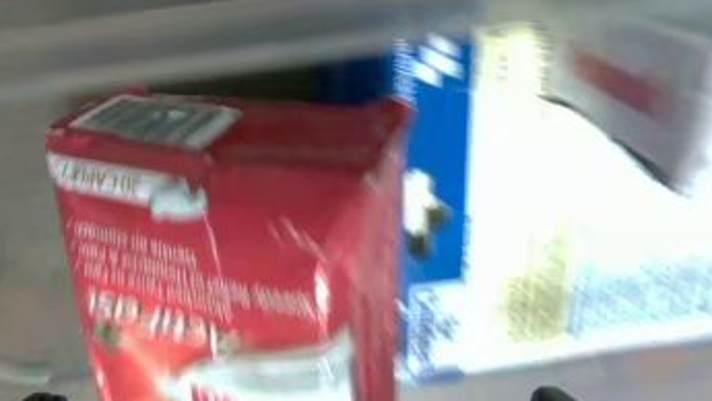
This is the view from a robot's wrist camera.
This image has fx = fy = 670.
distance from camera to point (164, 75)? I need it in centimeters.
15.9
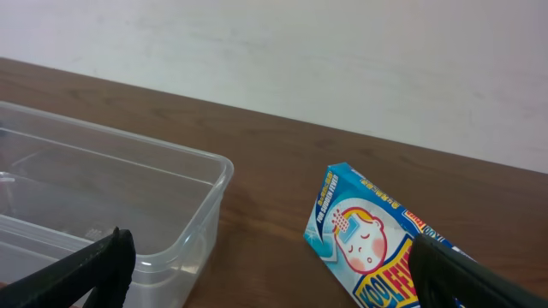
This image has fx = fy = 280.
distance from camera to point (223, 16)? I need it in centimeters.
54.3
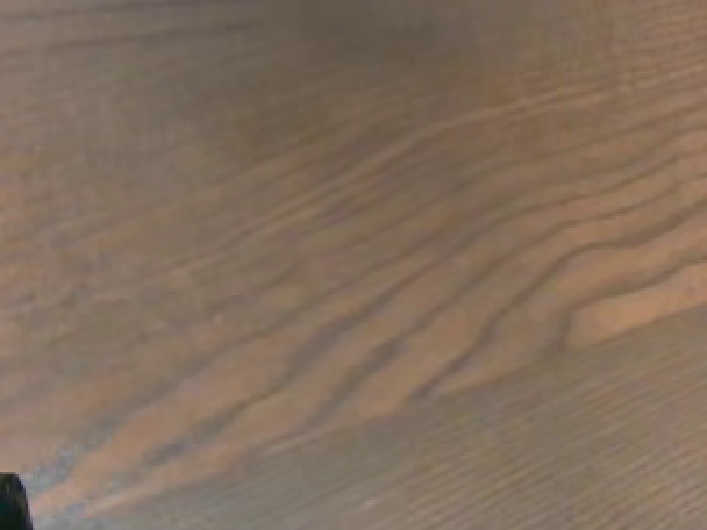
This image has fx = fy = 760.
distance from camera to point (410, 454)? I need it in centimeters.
33.0
